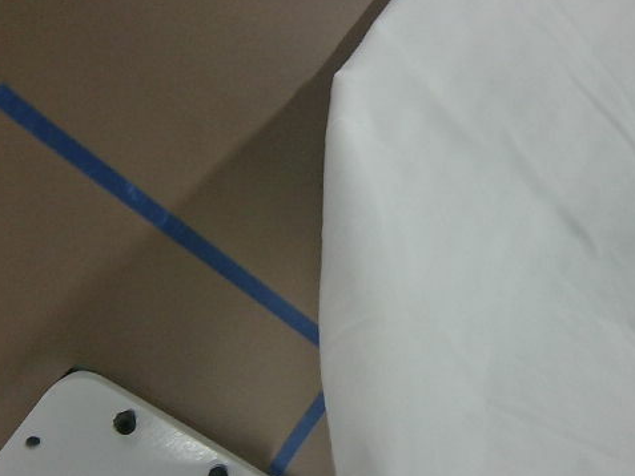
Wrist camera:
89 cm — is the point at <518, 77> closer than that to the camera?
yes
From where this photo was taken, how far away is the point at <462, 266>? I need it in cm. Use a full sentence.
The distance from the camera to the point at <462, 266> comes out to 37.6 cm.
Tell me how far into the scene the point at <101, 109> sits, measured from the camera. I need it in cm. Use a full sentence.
The point at <101, 109> appears at a camera distance of 30.7 cm.
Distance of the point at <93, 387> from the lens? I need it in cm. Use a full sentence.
The distance from the camera to the point at <93, 387> is 30.8 cm.
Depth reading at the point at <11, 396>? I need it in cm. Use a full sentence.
The distance from the camera to the point at <11, 396> is 30.4 cm.
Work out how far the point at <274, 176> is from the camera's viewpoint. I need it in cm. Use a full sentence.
Along the camera's viewing axis, the point at <274, 176> is 33.9 cm out.
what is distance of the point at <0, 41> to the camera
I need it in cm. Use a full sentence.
The camera depth at the point at <0, 41> is 28.9 cm.
